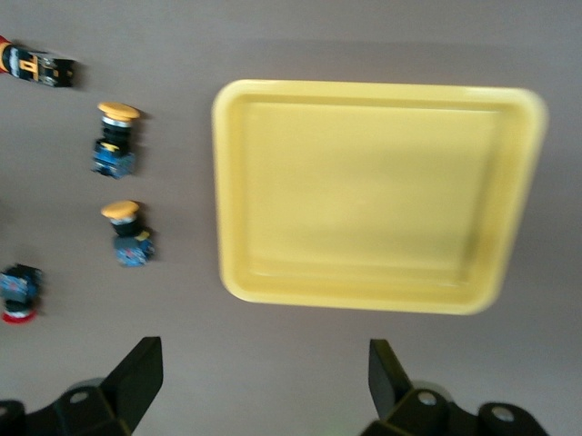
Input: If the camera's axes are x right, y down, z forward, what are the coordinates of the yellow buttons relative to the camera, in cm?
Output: (-19.5, -9.0, 38.2)
